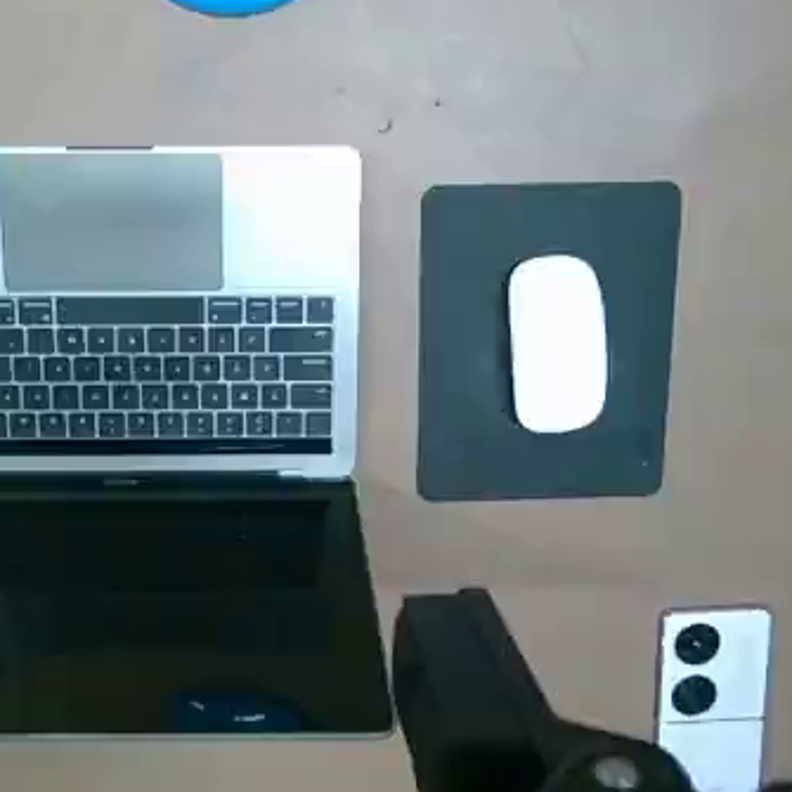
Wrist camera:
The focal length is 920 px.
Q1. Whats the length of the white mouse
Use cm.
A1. 11.1cm

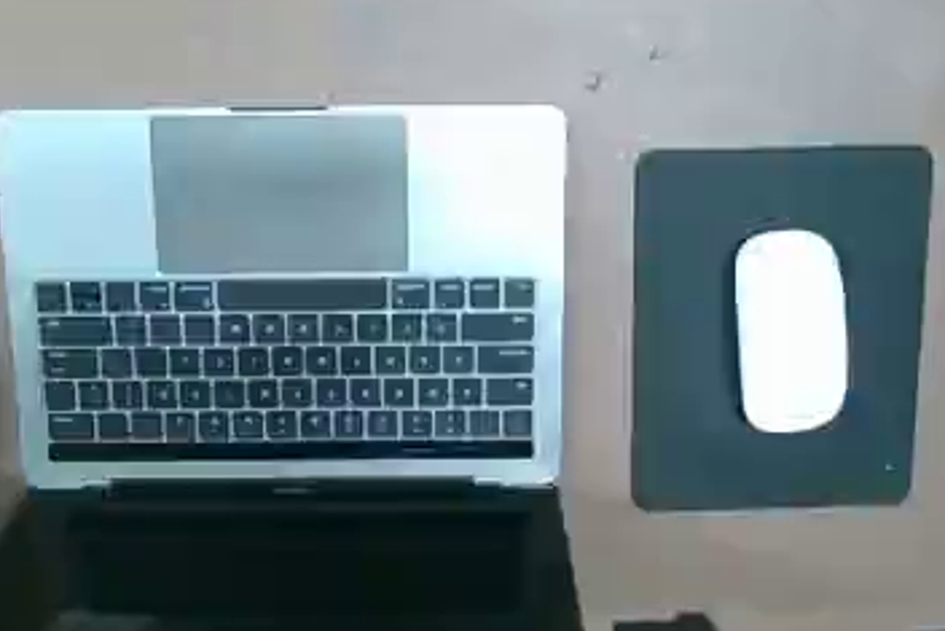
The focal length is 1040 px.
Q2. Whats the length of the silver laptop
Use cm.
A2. 30.4cm

